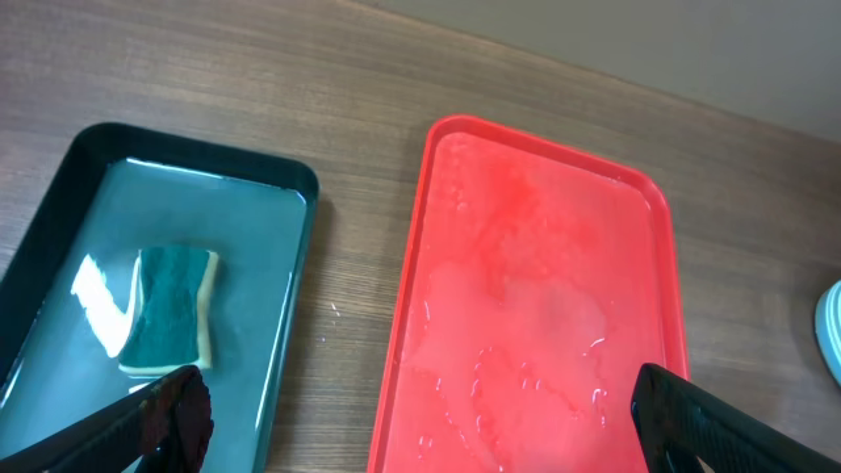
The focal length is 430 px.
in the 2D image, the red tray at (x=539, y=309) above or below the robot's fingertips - above
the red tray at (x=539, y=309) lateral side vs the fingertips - right
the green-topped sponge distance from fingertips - 0.266 m
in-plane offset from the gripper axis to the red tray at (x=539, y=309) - right by 0.114 m and down by 0.171 m
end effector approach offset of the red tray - 0.269 m
